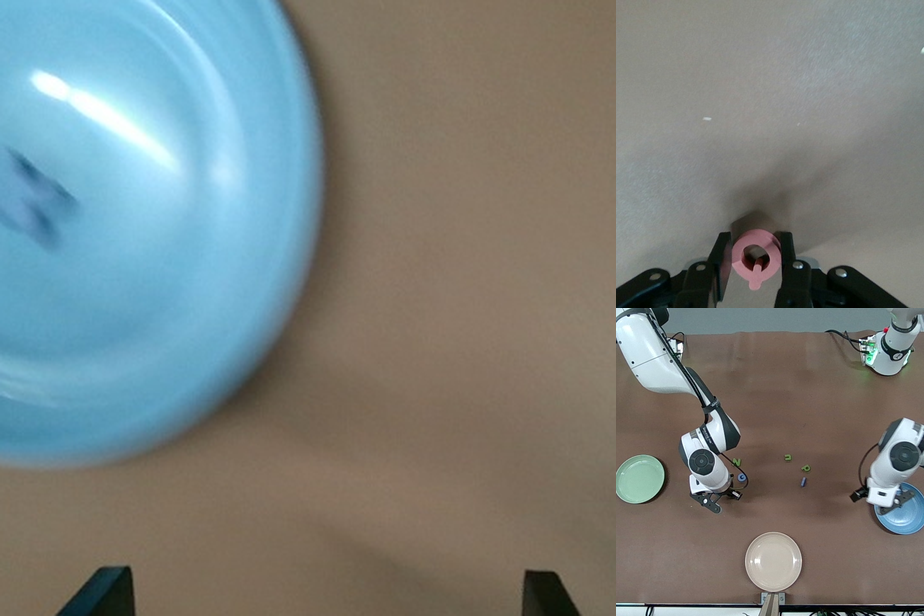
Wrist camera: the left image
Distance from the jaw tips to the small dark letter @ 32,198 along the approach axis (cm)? 8 centimeters
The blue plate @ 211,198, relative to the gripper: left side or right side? left
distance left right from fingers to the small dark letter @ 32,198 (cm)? left by 11 centimeters
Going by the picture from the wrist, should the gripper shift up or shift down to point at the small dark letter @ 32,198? up
